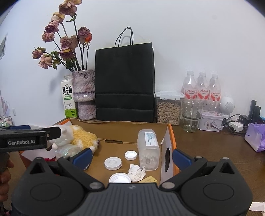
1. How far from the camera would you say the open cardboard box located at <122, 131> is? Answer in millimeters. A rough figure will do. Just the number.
362
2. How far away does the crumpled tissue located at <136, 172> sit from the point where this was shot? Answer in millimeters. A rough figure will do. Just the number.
229
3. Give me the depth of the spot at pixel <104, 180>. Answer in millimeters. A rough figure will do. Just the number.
231
